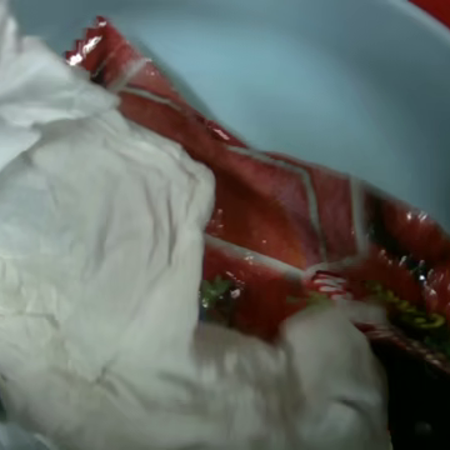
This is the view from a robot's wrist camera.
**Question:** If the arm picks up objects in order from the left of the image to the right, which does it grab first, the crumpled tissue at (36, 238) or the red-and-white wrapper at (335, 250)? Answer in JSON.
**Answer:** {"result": "the crumpled tissue"}

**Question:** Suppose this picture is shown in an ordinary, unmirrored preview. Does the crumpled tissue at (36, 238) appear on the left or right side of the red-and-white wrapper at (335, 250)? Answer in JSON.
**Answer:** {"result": "left"}

